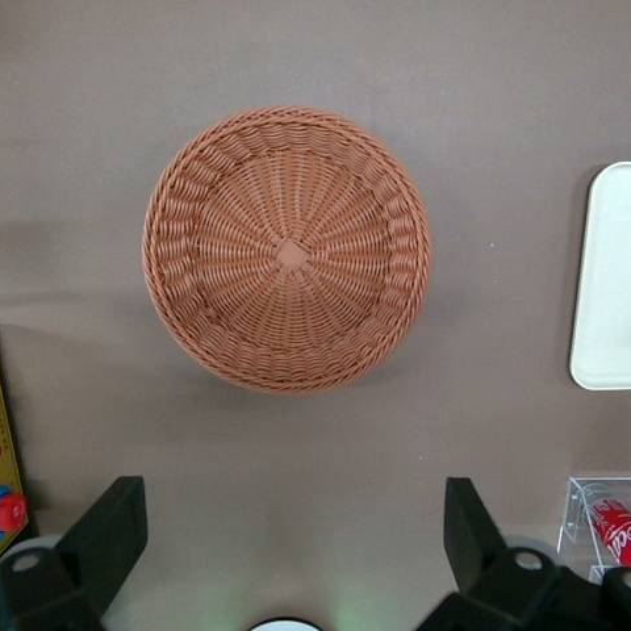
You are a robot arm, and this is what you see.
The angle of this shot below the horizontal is 77°.
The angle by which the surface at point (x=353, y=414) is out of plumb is 90°.
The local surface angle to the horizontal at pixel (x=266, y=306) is 3°.
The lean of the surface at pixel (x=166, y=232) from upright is 34°.
